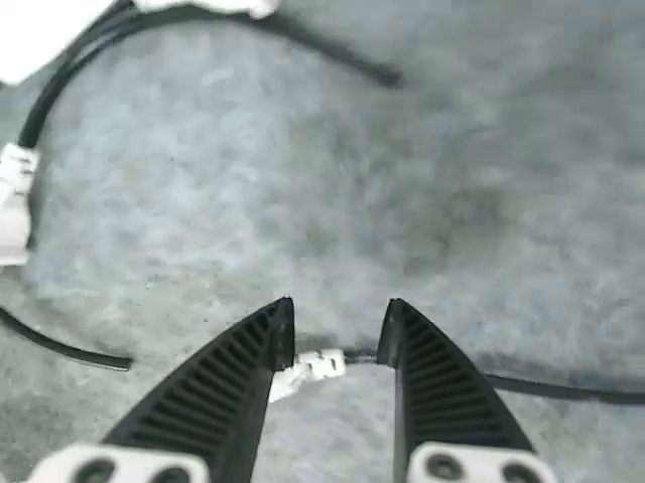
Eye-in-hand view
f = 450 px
Of pixel x=442, y=424 and pixel x=5, y=423, the more remote from the camera is pixel x=5, y=423.
The z-distance from the camera to pixel x=450, y=467 is 73 mm.
The photo places pixel x=600, y=251 at a depth of 127 mm.
